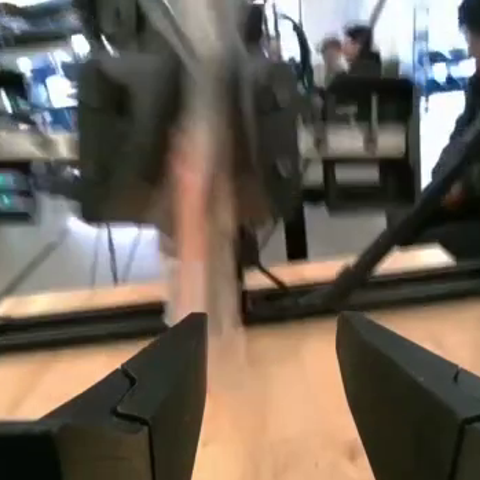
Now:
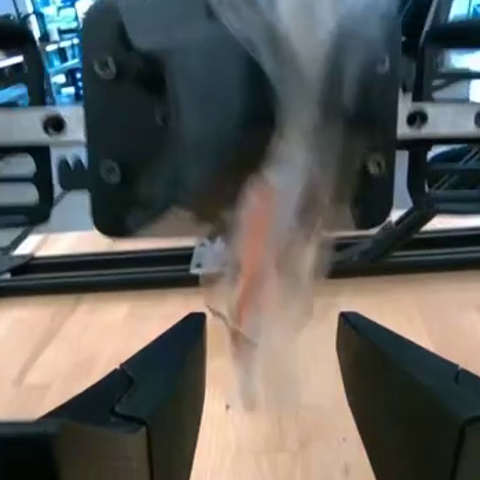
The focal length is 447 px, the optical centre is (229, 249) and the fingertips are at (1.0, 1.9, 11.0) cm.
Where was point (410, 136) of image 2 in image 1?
[318, 156]
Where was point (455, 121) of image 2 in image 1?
[350, 146]
